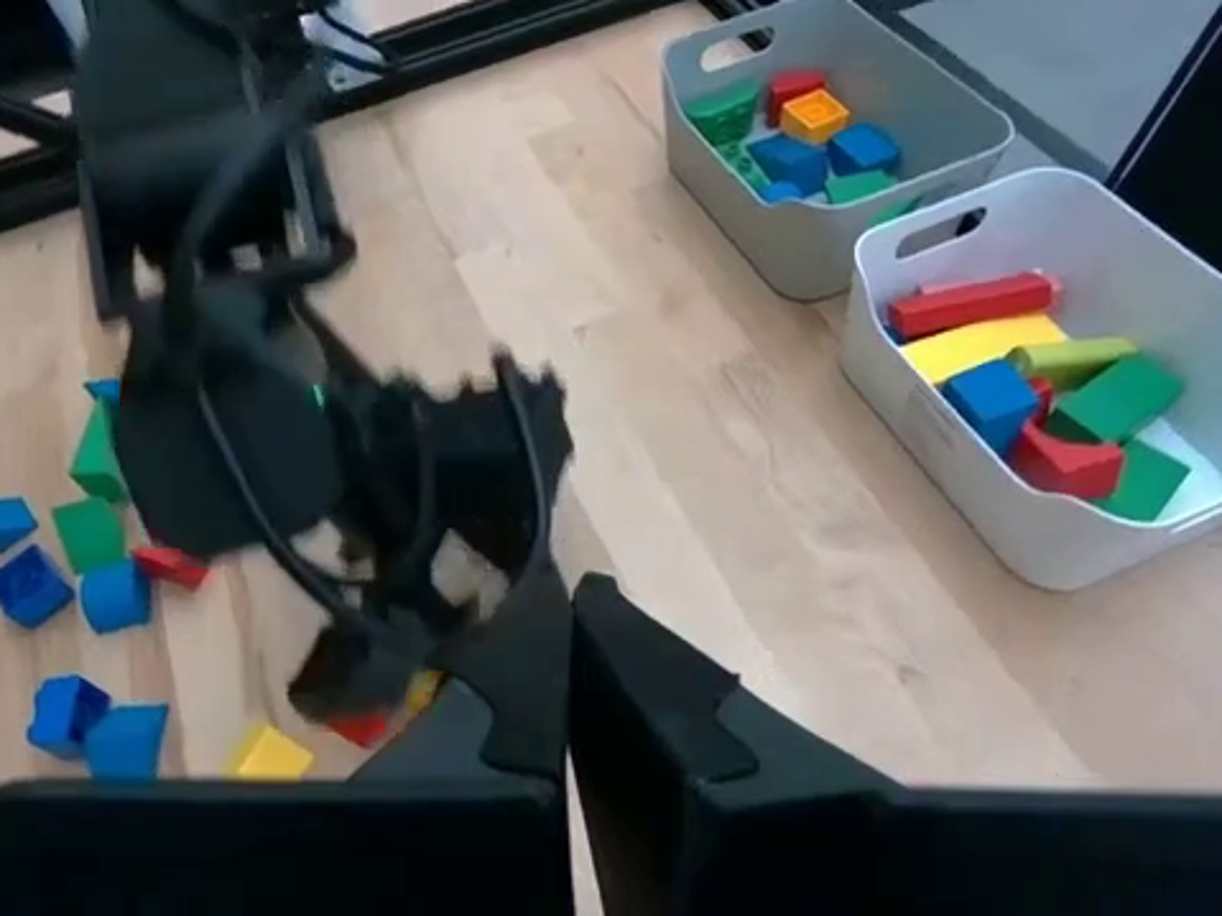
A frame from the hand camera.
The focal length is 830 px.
Which way should the small blue block near (31,588) slide to reach the nearer side edge of the photo, left or right?
left

To put the green block near (88,519) at the image centre by sliding the object itself, should it move right or left?
right

